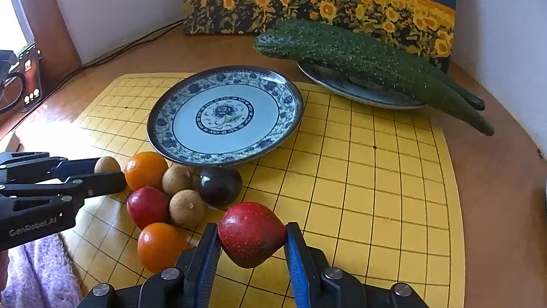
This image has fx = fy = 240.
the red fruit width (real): 0.030 meters
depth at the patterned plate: 0.206 meters
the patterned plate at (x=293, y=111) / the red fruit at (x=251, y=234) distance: 0.138 meters
